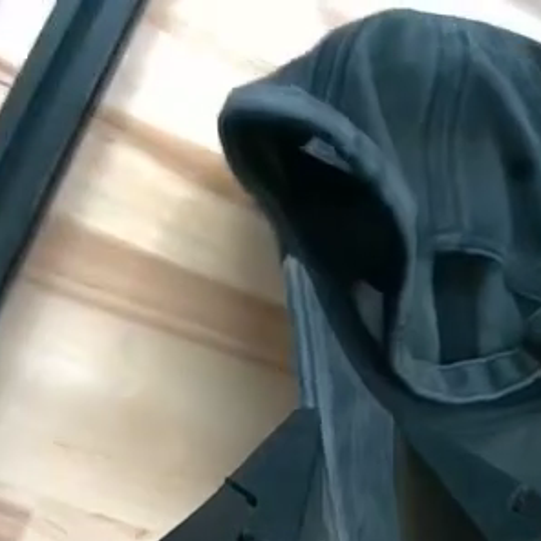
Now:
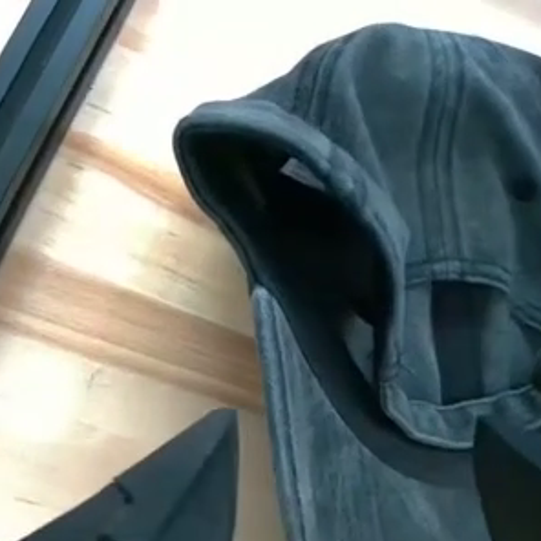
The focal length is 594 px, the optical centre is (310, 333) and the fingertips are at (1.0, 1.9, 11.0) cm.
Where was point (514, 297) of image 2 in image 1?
[508, 267]
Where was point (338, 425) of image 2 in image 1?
[354, 381]
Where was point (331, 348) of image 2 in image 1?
[347, 312]
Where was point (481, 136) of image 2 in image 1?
[482, 117]
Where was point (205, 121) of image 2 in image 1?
[246, 108]
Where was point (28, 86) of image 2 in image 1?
[65, 66]
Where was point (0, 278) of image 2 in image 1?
[40, 244]
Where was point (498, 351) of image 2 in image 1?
[492, 316]
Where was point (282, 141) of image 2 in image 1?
[313, 126]
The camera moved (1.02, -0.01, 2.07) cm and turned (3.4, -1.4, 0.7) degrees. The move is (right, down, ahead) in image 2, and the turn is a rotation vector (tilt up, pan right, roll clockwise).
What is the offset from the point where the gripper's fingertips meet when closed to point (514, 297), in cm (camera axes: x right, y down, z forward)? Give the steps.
Match in image 1: (508, 267)
Lens distortion: small
Corrected for the turn = (508, 267) rotated by (-3.4, 1.4, -0.7) degrees = (523, 300)
Disparity in x = 523 - 514 = 9 px, too small to triangulate
Depth ≈ 21.4 cm
Right of the camera = (x - centre x) · depth / focal length = (514 - 310) · 21.4 / 594 = 7.3 cm
Down from the camera = (y - centre y) · depth / focal length = (297 - 333) · 21.4 / 594 = -1.3 cm
From the fingertips = (right, down, depth) - fingertips = (7.3, -1.3, 21.4) - (1.0, 1.9, 11.0) = (6.3, -3.2, 10.4) cm
Would the fingertips close on that exact spot? no
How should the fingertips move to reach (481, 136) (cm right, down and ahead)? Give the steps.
Match in image 1: (482, 117)
Lens distortion: small
Corrected for the turn = (482, 117) rotated by (-3.4, 1.4, -0.7) degrees = (492, 153)
Disparity in y = 153 - 136 = 17 px
Pixels from centre = 153 - 333 = -180 px
Depth = (focal length · move down - pixels from centre · move ahead) / disparity = (594 · (-0.01) - (-180) · 2.07) / 17 = (-5.94 - (-372.6)) / 17 = 366.66 / 17 = 21.6 cm
Right of the camera = (x - centre x) · depth / focal length = (481 - 310) · 21.6 / 594 = 6.2 cm
Down from the camera = (y - centre y) · depth / focal length = (136 - 333) · 21.6 / 594 = -7.2 cm
From the fingertips = (right, down, depth) - fingertips = (6.2, -7.2, 21.6) - (1.0, 1.9, 11.0) = (5.2, -9.1, 10.6) cm
Would the fingertips close on that exact spot? no
